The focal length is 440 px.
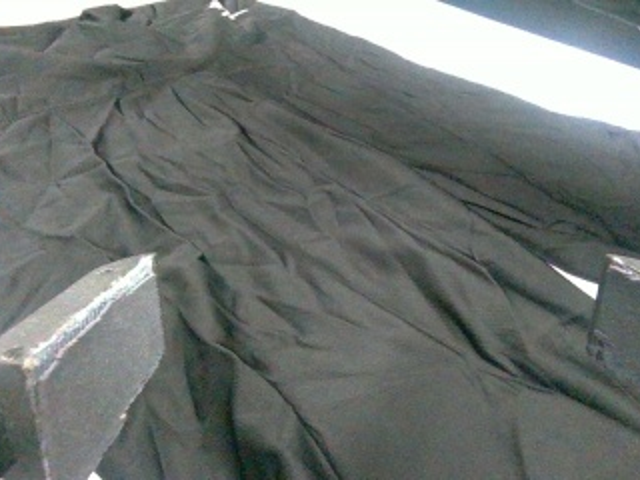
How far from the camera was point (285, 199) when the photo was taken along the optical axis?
0.727 ft

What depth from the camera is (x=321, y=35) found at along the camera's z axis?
38.4 centimetres

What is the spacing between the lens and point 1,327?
6.06 inches

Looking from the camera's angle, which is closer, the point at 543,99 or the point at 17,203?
the point at 17,203

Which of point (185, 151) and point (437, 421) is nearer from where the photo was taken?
point (437, 421)

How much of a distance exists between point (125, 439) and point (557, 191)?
0.26 metres

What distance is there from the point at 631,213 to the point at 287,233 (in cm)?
21.5

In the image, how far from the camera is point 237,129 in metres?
0.26

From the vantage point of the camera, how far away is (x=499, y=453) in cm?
14.3

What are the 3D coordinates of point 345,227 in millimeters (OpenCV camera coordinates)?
(12, -6, 212)

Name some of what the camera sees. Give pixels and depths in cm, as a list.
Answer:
- garment (315, 249): 20.0 cm

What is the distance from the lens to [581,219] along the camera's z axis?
0.805 feet

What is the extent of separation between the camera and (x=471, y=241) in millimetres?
213

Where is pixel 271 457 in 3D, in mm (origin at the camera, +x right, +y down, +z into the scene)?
(-14, 64, 129)

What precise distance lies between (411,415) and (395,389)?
0.035ft

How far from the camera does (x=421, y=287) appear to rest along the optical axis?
0.19m

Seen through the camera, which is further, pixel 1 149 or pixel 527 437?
pixel 1 149

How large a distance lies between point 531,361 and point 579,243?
9.0cm
